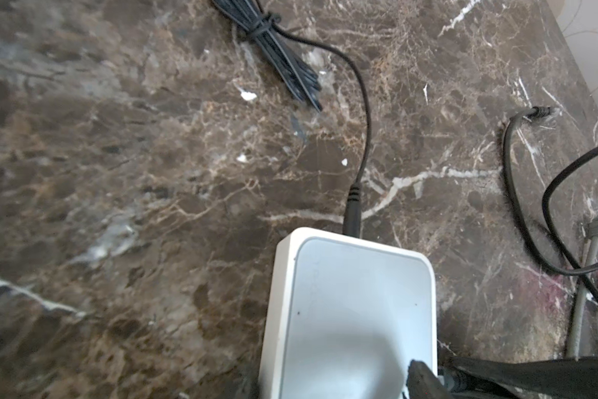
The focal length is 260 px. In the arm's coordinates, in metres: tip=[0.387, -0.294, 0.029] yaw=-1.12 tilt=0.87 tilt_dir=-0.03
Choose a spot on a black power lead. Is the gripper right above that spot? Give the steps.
Black power lead: at (257, 24)
Spot straight below the gripper: (329, 379)
Gap right in the image: about -0.034 m
Gap up in the image: about 0.148 m
Image right, in the arm's axes = (cos(yaw), sin(yaw)) = (cos(-1.12), sin(-1.12)) = (0.436, -0.900)
Image up, in the arm's axes = (-sin(yaw), cos(yaw)) = (0.900, 0.436)
Move = gap right * image right + gap up * image up = -0.034 * (0.436, -0.900) + 0.148 * (0.900, 0.436) = (0.118, 0.095) m
Goal = tip + move = (0.387, -0.294) + (0.118, 0.095) = (0.505, -0.199) m
Length of the move = sqrt(0.118^2 + 0.095^2) = 0.151 m
Lined up (within 0.02 m)? 0.151 >= 0.02, so no
